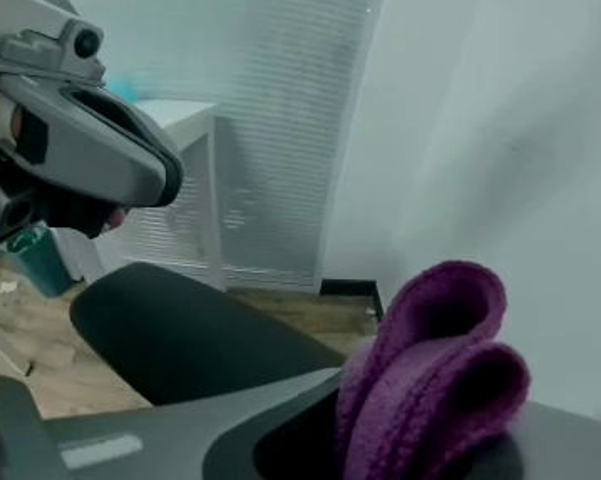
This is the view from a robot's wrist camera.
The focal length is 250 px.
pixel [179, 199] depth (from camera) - 100 cm
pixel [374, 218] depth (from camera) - 100 cm
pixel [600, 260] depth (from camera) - 20 cm
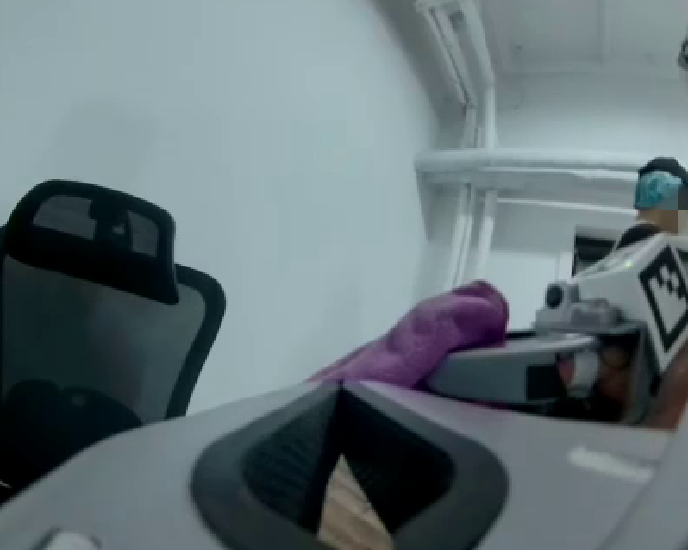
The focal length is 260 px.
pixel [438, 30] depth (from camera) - 162 cm
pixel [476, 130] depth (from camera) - 244 cm
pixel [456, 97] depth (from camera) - 249 cm
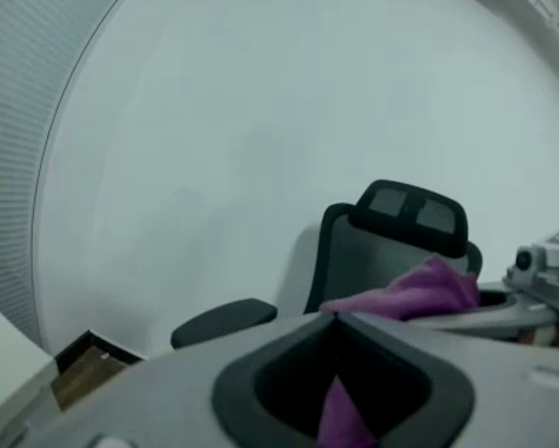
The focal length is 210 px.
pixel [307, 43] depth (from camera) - 79 cm
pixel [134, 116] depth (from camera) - 85 cm
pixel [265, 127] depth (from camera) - 84 cm
